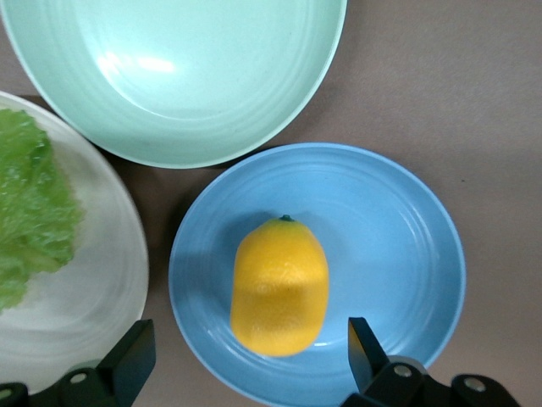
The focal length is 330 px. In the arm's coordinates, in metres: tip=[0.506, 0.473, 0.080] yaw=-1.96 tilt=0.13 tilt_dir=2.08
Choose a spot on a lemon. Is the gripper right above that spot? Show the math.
Lemon: at (281, 275)
Where the gripper would land: (255, 306)
Gap right in the image: about 0.014 m
Gap up in the image: about 0.016 m
Image right, in the arm's axes = (cos(yaw), sin(yaw)) = (cos(-1.96), sin(-1.96)) = (-0.379, -0.925)
Image up, in the arm's axes = (-sin(yaw), cos(yaw)) = (0.925, -0.379)
Move = gap right * image right + gap up * image up = 0.014 * (-0.379, -0.925) + 0.016 * (0.925, -0.379) = (0.009, -0.019) m
New position = tip + move = (0.506, 0.473) + (0.009, -0.019) = (0.515, 0.454) m
Distance to move = sqrt(0.009^2 + (-0.019)^2) = 0.021 m
Lined up (within 0.02 m)? 0.021 >= 0.02, so no
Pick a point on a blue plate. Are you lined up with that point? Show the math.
Blue plate: at (386, 233)
Where the gripper would land: (255, 306)
Gap right in the image: about 0.084 m
Gap up in the image: about 0.025 m
Image right, in the arm's axes = (cos(yaw), sin(yaw)) = (cos(-1.96), sin(-1.96)) = (-0.379, -0.925)
Image up, in the arm's axes = (-sin(yaw), cos(yaw)) = (0.925, -0.379)
Move = gap right * image right + gap up * image up = 0.084 * (-0.379, -0.925) + 0.025 * (0.925, -0.379) = (-0.009, -0.087) m
New position = tip + move = (0.506, 0.473) + (-0.009, -0.087) = (0.497, 0.386) m
Distance to move = sqrt((-0.009)^2 + (-0.087)^2) = 0.087 m
Lined up (within 0.02 m)? 0.087 >= 0.02, so no
